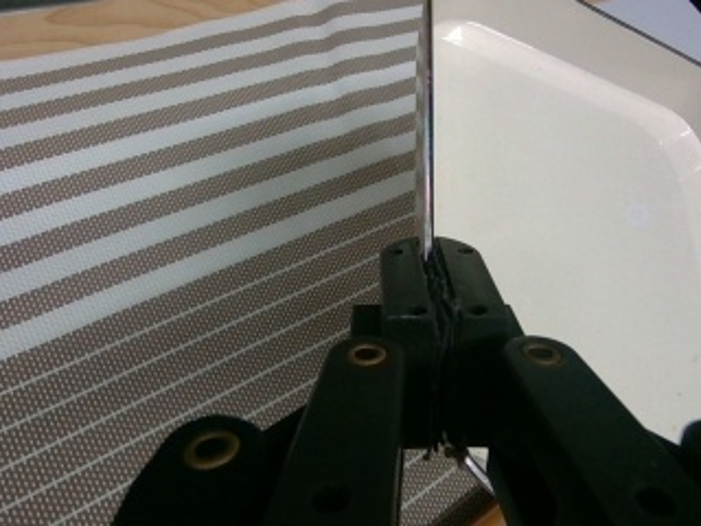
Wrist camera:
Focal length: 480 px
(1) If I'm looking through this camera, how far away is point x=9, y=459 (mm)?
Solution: 167 mm.
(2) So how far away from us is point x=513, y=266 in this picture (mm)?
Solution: 146 mm.
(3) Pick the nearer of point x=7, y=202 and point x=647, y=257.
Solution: Point x=647, y=257.
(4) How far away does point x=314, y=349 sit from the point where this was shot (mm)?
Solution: 207 mm.
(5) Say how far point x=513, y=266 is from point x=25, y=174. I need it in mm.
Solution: 202 mm.
